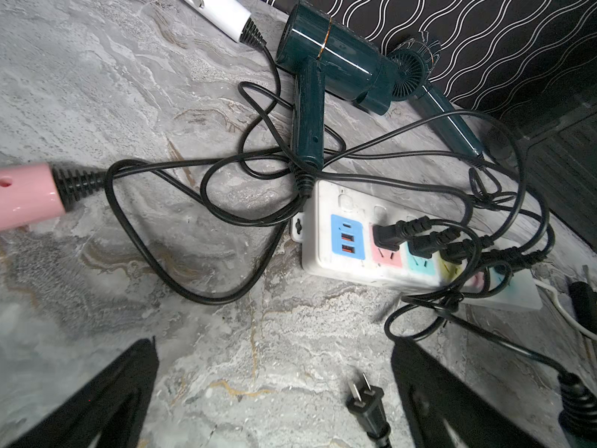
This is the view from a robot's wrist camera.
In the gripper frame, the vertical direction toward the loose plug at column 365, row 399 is down.
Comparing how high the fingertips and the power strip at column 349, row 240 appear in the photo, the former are lower.
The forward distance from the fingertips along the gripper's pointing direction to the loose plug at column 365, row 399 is 2 in.
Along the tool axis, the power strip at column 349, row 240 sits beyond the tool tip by 5 in.
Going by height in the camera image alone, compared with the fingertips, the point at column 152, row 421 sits lower.
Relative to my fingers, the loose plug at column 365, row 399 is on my right.
